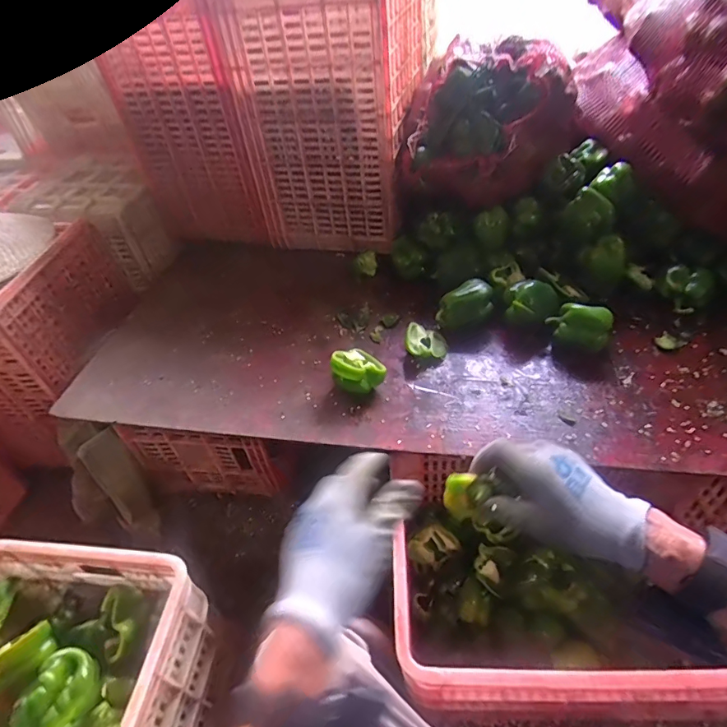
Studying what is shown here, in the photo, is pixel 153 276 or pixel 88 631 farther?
pixel 153 276

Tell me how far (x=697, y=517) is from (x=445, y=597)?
1.439 feet

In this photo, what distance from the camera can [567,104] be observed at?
86.5 cm

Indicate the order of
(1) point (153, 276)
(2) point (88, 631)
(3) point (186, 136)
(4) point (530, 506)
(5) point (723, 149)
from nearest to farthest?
(4) point (530, 506)
(2) point (88, 631)
(5) point (723, 149)
(3) point (186, 136)
(1) point (153, 276)

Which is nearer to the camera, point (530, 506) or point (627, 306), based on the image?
point (530, 506)

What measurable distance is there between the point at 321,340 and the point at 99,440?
1.518 ft

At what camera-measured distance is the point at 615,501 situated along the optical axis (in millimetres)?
383

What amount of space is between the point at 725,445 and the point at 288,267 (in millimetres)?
840

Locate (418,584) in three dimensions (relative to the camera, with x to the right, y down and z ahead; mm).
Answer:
(96, 387, 811)

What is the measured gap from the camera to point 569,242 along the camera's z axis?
86.9cm

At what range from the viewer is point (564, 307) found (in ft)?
2.534

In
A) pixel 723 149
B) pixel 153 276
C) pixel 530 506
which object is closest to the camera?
pixel 530 506

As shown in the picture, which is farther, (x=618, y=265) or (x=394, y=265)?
(x=394, y=265)

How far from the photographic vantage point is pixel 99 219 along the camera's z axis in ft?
3.365

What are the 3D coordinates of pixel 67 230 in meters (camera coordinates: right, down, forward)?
(-0.613, -0.275, 0.957)

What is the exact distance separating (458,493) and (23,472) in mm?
1095

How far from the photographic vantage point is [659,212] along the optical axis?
0.848m

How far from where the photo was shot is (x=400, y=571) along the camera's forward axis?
0.604 meters

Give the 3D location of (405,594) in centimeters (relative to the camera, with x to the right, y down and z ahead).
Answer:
(5.4, 29.3, 58.8)

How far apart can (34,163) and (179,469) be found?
0.996m

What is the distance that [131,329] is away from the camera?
964 millimetres

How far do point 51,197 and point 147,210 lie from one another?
24.9cm

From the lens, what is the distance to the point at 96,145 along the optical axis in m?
1.197
